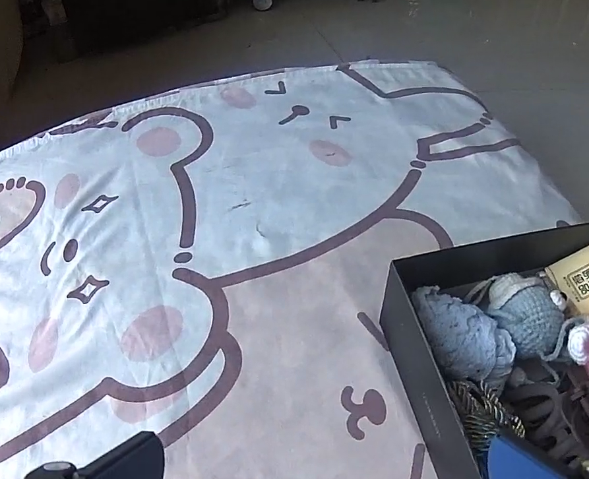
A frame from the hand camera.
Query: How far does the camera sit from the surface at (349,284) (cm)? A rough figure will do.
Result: 36cm
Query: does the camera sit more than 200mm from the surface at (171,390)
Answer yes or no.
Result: Yes
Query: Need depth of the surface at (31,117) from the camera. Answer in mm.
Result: 902mm
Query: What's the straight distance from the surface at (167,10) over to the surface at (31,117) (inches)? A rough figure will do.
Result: 15in
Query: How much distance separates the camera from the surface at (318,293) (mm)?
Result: 359mm
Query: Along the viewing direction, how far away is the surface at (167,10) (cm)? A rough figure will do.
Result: 103cm
